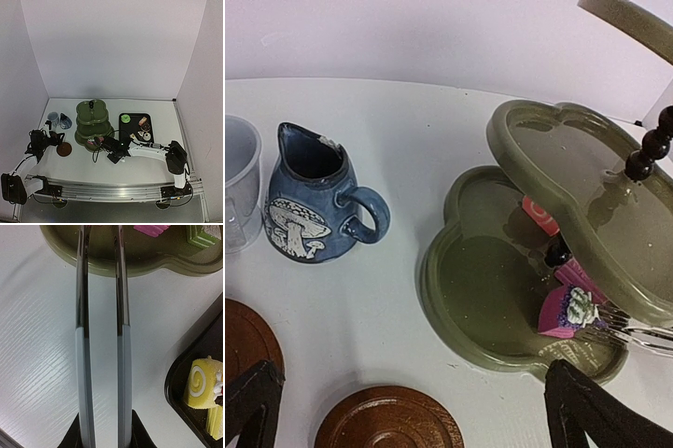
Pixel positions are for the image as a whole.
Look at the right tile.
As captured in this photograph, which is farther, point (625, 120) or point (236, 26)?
point (625, 120)

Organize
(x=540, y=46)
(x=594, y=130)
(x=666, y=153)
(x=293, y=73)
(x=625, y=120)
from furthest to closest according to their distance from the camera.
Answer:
(x=625, y=120), (x=540, y=46), (x=293, y=73), (x=594, y=130), (x=666, y=153)

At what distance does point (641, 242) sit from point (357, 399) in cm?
23.5

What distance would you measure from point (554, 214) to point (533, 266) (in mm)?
157

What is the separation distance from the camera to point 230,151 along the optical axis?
21.5cm

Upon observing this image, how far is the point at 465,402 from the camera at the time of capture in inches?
9.16

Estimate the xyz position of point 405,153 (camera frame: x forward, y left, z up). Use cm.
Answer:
(38.2, 5.3, 8.7)

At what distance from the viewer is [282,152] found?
0.701ft

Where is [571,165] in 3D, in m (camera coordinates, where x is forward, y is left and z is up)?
(0.239, -0.099, 0.046)

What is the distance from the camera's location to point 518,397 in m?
0.25

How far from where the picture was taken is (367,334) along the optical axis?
0.789 ft

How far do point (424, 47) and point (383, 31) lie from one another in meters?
0.07

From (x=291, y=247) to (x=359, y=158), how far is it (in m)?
0.15

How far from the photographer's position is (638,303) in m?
0.15

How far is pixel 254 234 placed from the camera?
0.25 metres

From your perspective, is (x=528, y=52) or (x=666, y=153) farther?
(x=528, y=52)

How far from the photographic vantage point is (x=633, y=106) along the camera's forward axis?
2.470 ft

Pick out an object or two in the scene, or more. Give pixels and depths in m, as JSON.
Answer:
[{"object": "pink frosted cake", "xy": [564, 311], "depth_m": 0.268}, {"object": "olive-green three-tier stand", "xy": [472, 280], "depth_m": 0.300}]
